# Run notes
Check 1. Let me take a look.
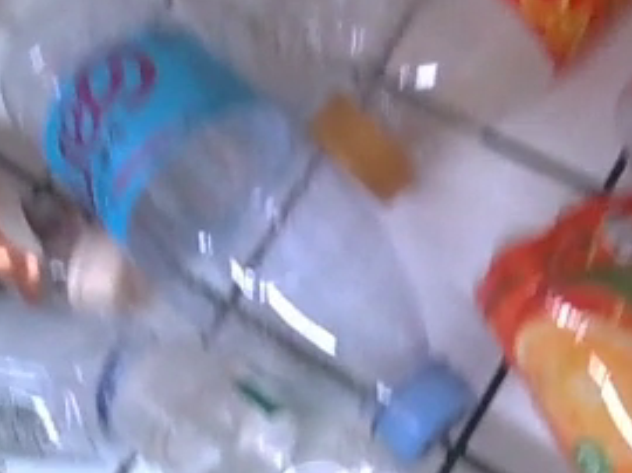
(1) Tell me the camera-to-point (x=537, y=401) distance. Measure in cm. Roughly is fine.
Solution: 26
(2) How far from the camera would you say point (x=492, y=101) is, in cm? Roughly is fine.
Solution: 32
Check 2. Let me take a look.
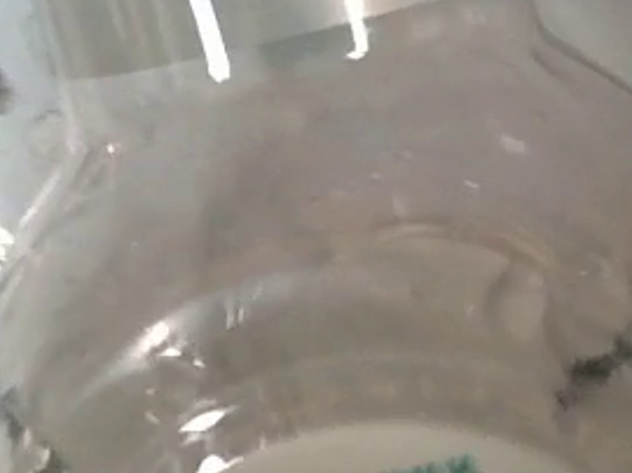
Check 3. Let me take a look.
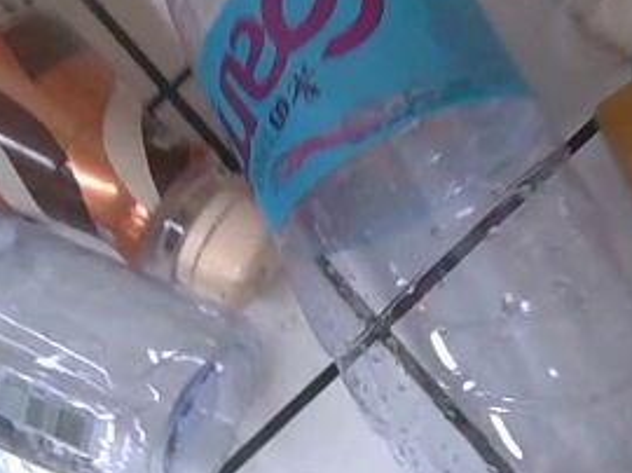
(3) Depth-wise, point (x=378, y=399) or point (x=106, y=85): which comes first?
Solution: point (x=378, y=399)
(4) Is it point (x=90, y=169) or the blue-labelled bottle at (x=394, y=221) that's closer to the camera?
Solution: blue-labelled bottle at (x=394, y=221)
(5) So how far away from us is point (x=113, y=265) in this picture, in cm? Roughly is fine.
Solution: 24
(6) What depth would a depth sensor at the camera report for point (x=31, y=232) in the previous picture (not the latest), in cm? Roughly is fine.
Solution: 11
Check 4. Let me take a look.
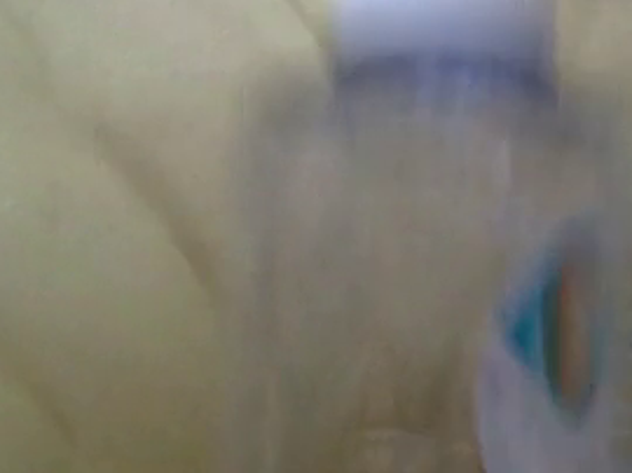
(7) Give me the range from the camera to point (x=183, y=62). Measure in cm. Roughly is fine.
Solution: 18
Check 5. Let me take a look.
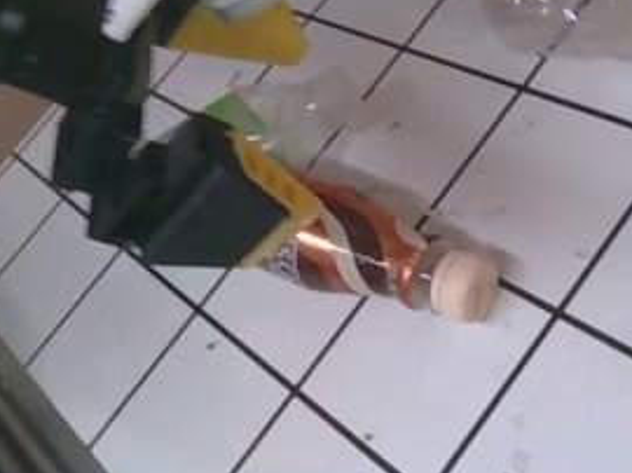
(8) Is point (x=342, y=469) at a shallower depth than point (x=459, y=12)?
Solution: yes
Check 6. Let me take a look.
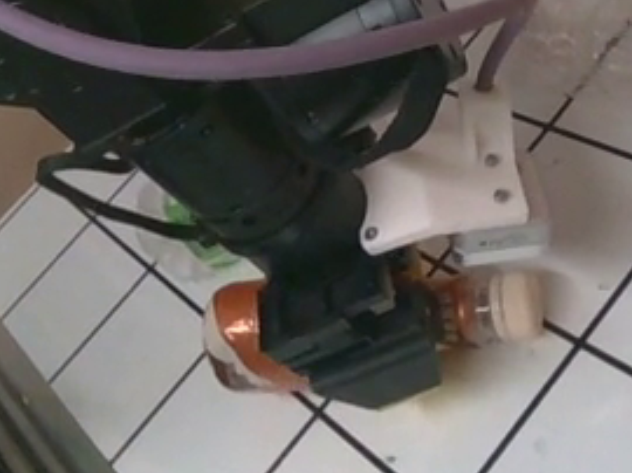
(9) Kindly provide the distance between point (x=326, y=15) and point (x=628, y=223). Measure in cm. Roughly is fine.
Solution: 22
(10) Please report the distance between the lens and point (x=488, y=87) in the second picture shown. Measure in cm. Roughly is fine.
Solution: 10
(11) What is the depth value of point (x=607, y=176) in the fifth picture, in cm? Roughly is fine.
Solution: 43
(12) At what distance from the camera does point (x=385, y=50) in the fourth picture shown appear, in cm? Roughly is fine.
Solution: 19
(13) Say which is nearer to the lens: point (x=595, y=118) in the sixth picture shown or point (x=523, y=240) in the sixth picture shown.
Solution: point (x=523, y=240) in the sixth picture shown
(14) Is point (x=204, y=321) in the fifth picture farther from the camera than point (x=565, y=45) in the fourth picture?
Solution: yes
